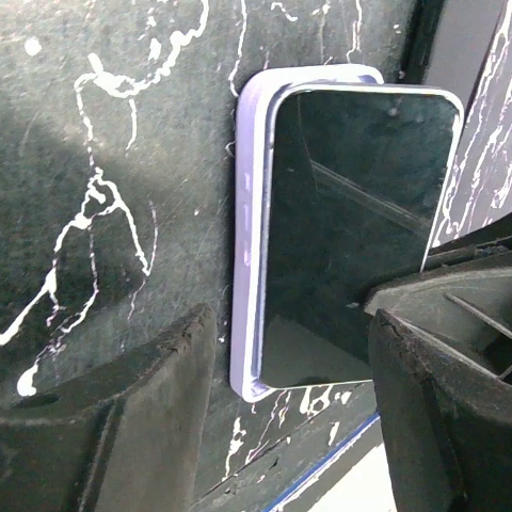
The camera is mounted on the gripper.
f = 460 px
Operator: How far away from the viewer does the phone at pixel (351, 176) sit?
Robot: About 0.169 meters.
Operator: does the tool need to go right to center on the phone at pixel (351, 176)
Write 1 for yes and 0 for no.
Robot: 1
